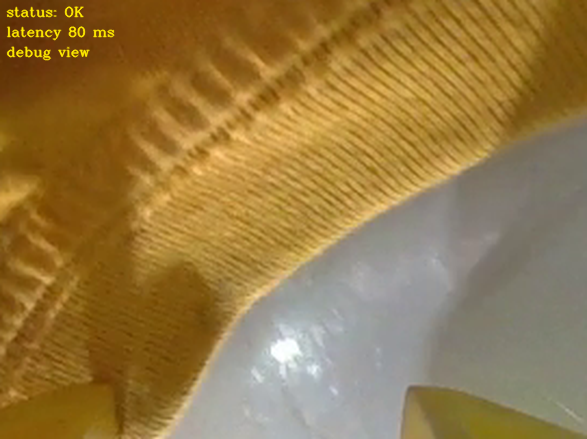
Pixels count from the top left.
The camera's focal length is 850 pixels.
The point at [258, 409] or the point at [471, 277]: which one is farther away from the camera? The point at [258, 409].
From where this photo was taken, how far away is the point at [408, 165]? About 7.7 centimeters.
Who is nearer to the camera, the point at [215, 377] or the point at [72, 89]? The point at [72, 89].
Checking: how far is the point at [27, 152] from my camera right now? About 8.2 centimeters.
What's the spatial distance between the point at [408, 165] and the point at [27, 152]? About 3.7 centimeters.
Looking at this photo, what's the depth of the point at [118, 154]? About 7.9 centimeters.
